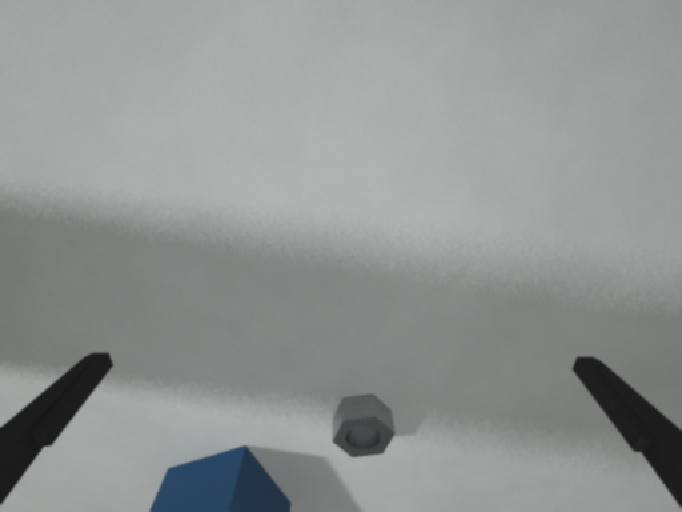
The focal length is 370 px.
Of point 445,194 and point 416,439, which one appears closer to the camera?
point 445,194

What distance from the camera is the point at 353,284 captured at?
5.88 inches

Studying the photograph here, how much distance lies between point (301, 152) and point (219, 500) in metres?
0.160

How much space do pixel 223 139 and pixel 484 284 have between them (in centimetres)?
11.4

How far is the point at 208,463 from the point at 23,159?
0.527ft

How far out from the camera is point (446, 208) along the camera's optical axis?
0.135 meters

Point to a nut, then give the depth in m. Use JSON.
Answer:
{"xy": [362, 435], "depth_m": 0.180}

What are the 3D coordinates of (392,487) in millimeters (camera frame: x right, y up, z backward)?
(29, -131, -208)

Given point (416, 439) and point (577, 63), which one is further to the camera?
point (416, 439)

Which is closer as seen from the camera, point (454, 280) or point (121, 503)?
point (454, 280)

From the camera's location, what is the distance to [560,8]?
10.8 cm

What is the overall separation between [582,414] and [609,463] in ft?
0.151

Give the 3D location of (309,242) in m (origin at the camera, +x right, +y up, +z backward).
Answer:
(-0.012, 0.005, -0.141)

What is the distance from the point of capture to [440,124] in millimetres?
122

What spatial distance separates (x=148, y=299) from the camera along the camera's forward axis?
0.498 ft

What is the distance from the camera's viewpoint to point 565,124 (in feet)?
0.403

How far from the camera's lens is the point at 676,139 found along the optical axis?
0.125 meters

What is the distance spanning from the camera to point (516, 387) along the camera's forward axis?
0.175m
